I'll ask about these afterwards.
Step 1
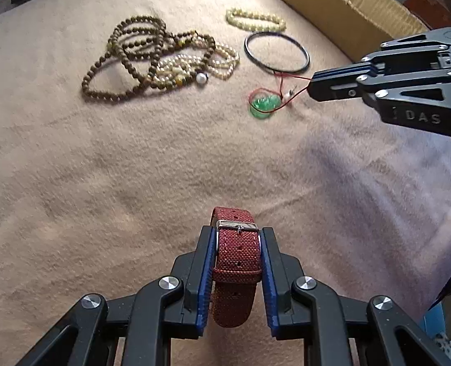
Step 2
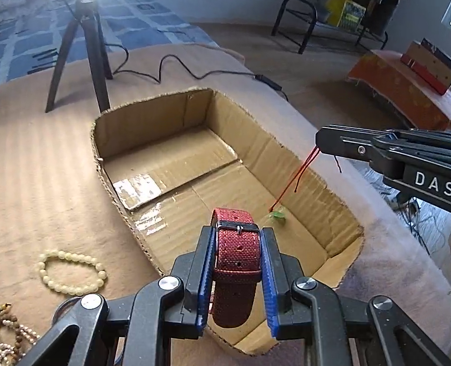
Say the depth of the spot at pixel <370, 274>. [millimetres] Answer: The estimated depth of the spot at pixel <370, 274> from the camera is 262mm.
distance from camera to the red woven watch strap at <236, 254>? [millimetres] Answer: The range from the camera to the red woven watch strap at <236, 254> is 103mm.
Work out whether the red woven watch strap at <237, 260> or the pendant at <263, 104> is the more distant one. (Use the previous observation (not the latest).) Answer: As for the red woven watch strap at <237, 260> and the pendant at <263, 104>, the farther away is the pendant.
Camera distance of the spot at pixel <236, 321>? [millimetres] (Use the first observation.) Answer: From the lens, the spot at pixel <236, 321> is about 113mm away.
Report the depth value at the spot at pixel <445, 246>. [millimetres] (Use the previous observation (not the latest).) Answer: The range from the camera to the spot at pixel <445, 246> is 182mm.
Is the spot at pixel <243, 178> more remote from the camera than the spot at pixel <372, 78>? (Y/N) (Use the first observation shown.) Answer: Y.
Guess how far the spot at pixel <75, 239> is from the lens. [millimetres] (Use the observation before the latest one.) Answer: The camera is separated from the spot at pixel <75, 239> by 148mm.
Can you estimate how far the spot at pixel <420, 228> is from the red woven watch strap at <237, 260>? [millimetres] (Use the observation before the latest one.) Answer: A straight line from the red woven watch strap at <237, 260> to the spot at pixel <420, 228> would be 196mm long.
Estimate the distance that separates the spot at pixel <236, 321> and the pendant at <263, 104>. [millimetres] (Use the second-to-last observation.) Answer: Taking depth into account, the spot at pixel <236, 321> and the pendant at <263, 104> are 167mm apart.
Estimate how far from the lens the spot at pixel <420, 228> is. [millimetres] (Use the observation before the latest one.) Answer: The spot at pixel <420, 228> sits 185mm from the camera.
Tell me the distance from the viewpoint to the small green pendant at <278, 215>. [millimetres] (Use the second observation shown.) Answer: The small green pendant at <278, 215> sits 281mm from the camera.
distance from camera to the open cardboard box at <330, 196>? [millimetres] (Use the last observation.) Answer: The estimated depth of the open cardboard box at <330, 196> from the camera is 246mm.
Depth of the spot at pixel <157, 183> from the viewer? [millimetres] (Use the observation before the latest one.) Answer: The estimated depth of the spot at pixel <157, 183> from the camera is 170mm.
